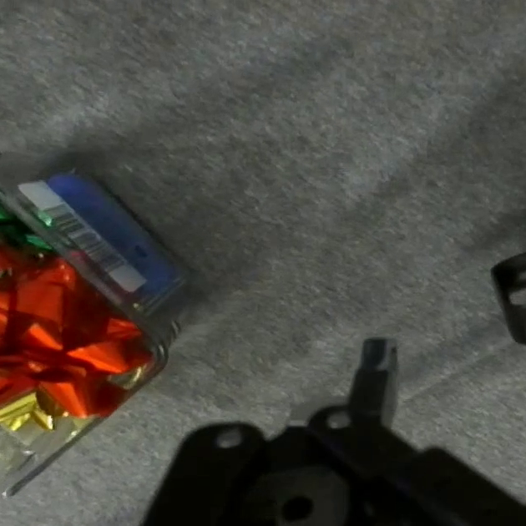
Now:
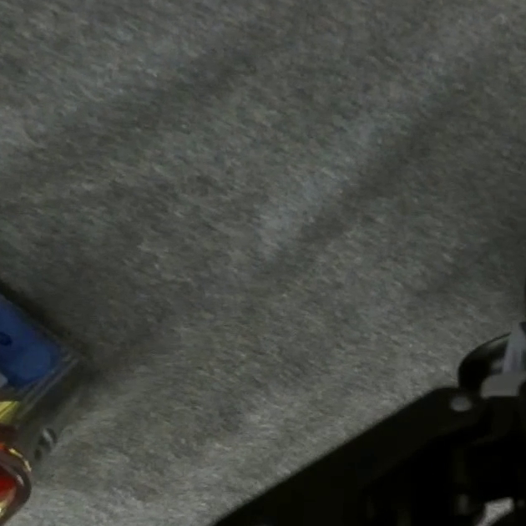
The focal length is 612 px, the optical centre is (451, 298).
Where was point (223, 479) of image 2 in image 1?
[288, 396]
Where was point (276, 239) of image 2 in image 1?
[357, 192]
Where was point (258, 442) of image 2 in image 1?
[321, 366]
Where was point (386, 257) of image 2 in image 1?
[443, 215]
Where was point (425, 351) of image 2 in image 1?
[466, 298]
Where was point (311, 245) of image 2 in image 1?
[382, 201]
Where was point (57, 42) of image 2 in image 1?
[202, 22]
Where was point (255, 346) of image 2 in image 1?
[328, 282]
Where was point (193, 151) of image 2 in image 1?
[297, 116]
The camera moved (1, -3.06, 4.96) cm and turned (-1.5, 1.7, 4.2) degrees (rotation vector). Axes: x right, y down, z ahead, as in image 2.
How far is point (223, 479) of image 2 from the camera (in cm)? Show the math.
In image 1: (288, 396)
Lens distortion: small
Without the rotation = (288, 396) rotated by (1.5, -1.7, -4.2) degrees = (276, 393)
Disparity in y = 393 - 479 = -86 px
Pixels from centre = 393 - 298 = 95 px
Depth = (focal length × move down - pixels from centre × move ahead) / disparity = (612 × (-3.06) - 95 × 4.96) / (-86) = (-1872.72 - 471.2) / (-86) = -2343.92 / (-86) = 27.3 cm
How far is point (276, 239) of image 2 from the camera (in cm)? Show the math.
In image 1: (357, 192)
Lens distortion: small
Without the rotation = (357, 192) rotated by (1.5, -1.7, -4.2) degrees = (330, 183)
Disparity in y = 183 - 239 = -56 px
Pixels from centre = 183 - 298 = -115 px
Depth = (focal length × move down - pixels from centre × move ahead) / disparity = (612 × (-3.06) - (-115) × 4.96) / (-56) = (-1872.72 - (-570.4)) / (-56) = -1302.32 / (-56) = 23.3 cm
